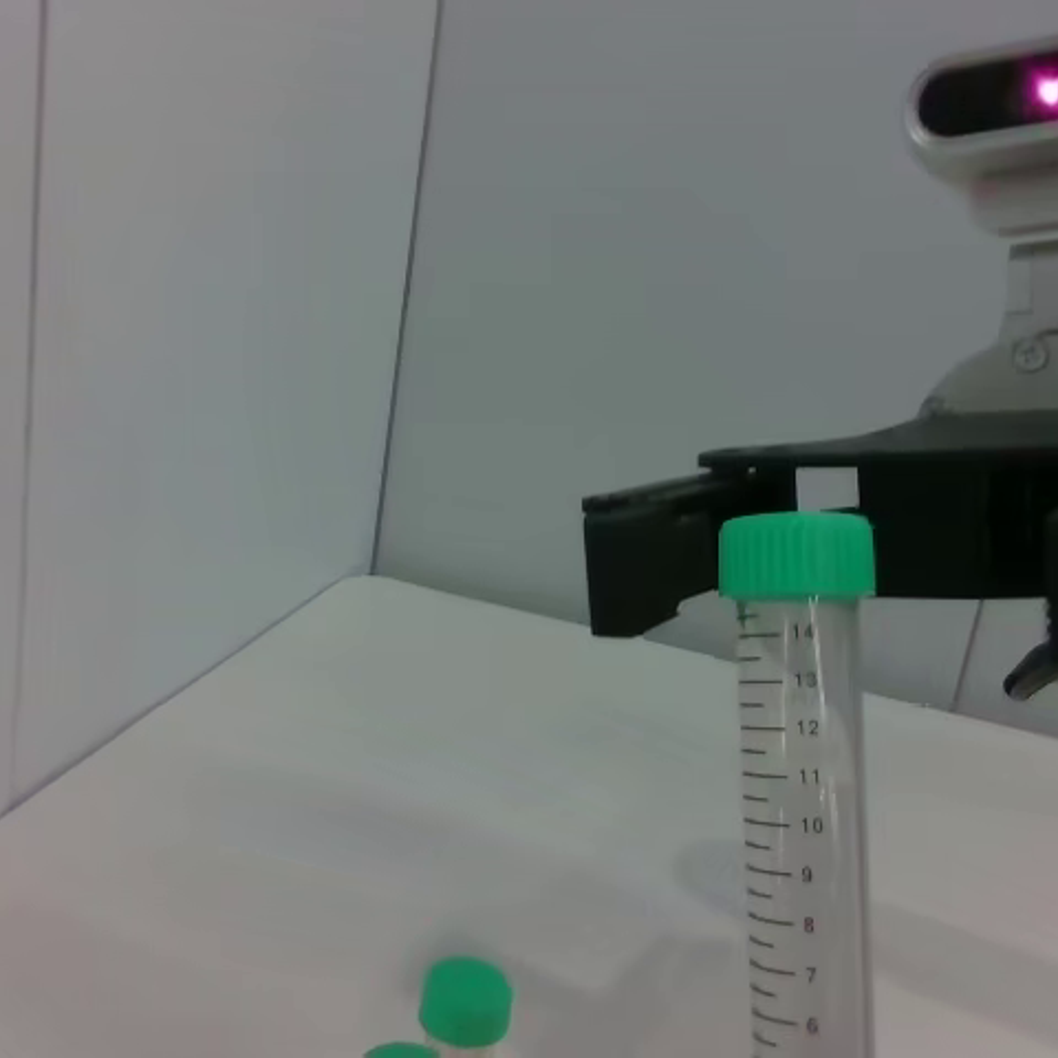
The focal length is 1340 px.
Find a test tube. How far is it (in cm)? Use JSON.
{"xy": [466, 1008], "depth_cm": 29.2}
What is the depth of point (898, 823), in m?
0.654
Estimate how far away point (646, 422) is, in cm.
80.3
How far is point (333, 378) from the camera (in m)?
0.750
